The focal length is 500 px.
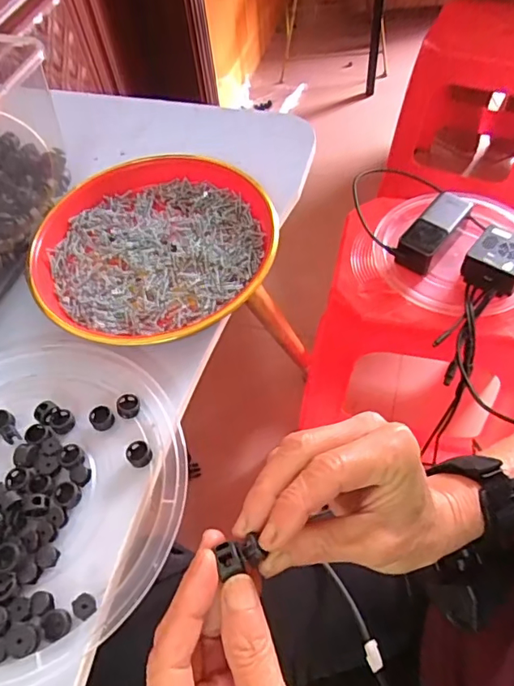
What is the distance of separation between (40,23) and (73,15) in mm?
101

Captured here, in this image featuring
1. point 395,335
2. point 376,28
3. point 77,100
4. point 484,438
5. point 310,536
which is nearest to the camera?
point 310,536

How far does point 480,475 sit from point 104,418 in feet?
0.845

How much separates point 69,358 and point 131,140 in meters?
0.331

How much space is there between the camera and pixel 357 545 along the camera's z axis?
228 millimetres

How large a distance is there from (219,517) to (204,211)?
683 millimetres

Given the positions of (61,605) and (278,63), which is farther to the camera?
(278,63)

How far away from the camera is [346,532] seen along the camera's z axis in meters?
0.229

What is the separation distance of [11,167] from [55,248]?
3.64 inches

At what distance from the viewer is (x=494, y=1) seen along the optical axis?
1140 millimetres

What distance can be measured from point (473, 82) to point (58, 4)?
37.17 inches

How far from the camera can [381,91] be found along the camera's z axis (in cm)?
189.2

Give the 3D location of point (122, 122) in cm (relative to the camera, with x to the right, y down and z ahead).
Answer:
(-16.4, -26.8, 61.1)

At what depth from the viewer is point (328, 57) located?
6.432 feet

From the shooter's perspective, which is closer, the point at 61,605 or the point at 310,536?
the point at 310,536

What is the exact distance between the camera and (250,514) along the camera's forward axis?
0.729 feet

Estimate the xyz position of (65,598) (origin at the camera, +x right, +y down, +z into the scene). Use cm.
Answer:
(-11.9, 15.8, 31.1)

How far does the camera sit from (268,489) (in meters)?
0.224

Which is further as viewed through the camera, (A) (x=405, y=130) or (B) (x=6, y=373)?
(A) (x=405, y=130)

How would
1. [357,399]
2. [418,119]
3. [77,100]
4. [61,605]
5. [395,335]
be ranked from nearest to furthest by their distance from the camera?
[61,605], [77,100], [395,335], [357,399], [418,119]

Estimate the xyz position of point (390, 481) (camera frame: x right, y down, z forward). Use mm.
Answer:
(61, 63, 229)

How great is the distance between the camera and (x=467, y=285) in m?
0.708

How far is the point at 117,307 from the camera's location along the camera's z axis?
0.436m
